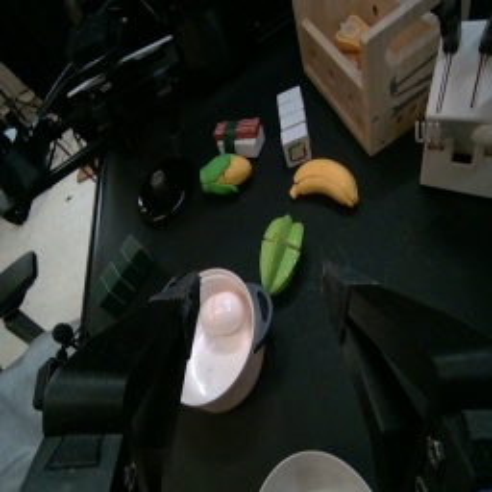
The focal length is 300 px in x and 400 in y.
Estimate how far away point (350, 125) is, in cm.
39.9
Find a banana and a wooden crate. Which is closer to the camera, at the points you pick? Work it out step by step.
Banana: at (321, 181), depth ~ 36.7 cm
Wooden crate: at (383, 62), depth ~ 31.2 cm
Depths: 31.2 < 36.7
Answer: wooden crate
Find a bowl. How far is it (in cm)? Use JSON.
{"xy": [223, 346], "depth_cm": 34.1}
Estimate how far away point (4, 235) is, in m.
2.054
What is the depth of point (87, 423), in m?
0.070
